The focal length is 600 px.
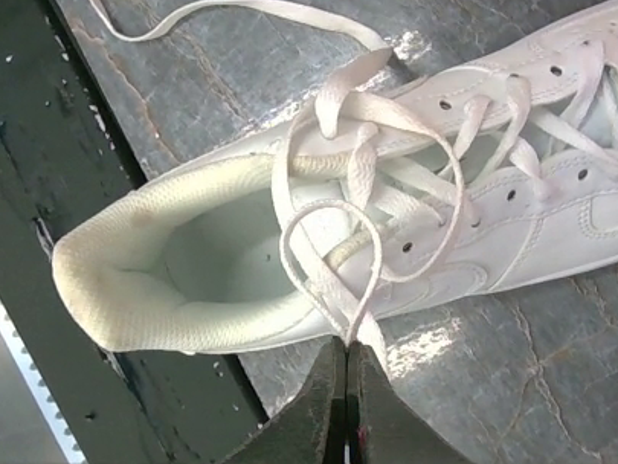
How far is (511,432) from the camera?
10.78 inches

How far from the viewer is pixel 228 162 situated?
8.04 inches

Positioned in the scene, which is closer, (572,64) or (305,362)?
(572,64)

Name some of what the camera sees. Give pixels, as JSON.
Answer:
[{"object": "lace", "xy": [356, 327]}]

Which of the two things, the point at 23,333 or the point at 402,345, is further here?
the point at 23,333

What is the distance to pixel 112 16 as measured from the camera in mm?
329

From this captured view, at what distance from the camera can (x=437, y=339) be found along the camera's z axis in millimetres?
283

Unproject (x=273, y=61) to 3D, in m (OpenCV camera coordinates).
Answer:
(-0.017, -0.083, 0.301)

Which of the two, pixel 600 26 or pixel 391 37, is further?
pixel 391 37

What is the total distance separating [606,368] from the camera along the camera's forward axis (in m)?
0.26

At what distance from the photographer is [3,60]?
351 mm

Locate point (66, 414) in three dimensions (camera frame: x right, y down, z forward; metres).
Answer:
(-0.143, 0.108, 0.356)

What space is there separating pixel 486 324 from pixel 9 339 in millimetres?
277

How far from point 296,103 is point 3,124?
0.576ft

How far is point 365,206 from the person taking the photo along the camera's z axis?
7.03 inches

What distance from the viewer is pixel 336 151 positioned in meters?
0.18

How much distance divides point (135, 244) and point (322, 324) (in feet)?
0.24

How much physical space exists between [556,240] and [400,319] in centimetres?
9.8
